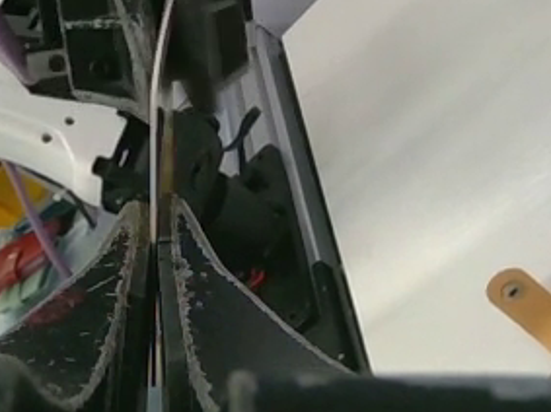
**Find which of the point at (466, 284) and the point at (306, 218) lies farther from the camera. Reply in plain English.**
The point at (306, 218), it's more distant.

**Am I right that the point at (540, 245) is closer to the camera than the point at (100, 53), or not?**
no

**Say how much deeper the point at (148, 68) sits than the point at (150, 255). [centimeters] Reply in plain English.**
The gap is 7.1 centimeters.

